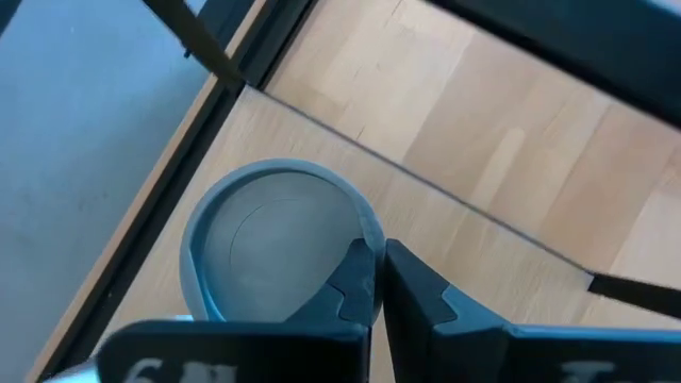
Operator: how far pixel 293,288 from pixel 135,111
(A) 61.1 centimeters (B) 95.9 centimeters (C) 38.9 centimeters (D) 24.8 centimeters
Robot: (B) 95.9 centimeters
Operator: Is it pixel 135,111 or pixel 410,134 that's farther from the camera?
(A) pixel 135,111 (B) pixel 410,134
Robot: (A) pixel 135,111
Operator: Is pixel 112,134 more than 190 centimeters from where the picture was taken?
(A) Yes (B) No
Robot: (B) No
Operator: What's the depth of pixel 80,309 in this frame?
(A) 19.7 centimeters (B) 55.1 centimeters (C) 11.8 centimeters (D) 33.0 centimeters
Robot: (A) 19.7 centimeters
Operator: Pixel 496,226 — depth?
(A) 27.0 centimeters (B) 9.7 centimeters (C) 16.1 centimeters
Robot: (C) 16.1 centimeters
